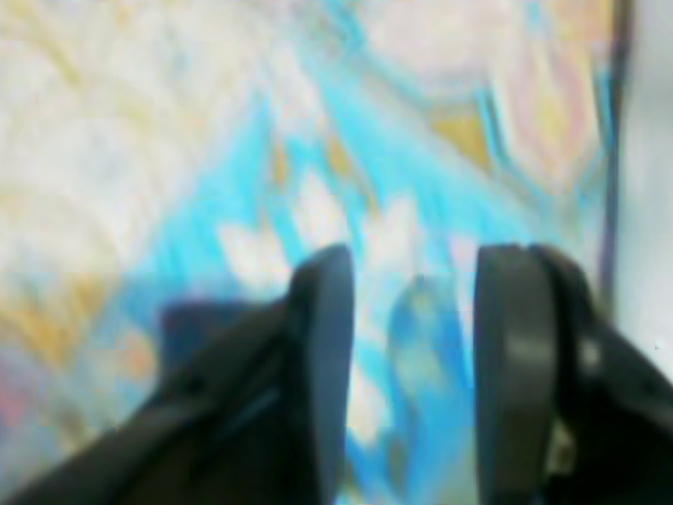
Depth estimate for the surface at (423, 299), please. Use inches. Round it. 6 inches
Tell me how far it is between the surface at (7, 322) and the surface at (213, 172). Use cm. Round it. 5 centimeters
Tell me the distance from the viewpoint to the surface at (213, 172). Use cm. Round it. 16 centimeters
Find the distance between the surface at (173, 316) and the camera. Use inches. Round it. 6 inches
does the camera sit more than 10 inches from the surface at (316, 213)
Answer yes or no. No
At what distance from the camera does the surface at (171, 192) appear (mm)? 157 millimeters
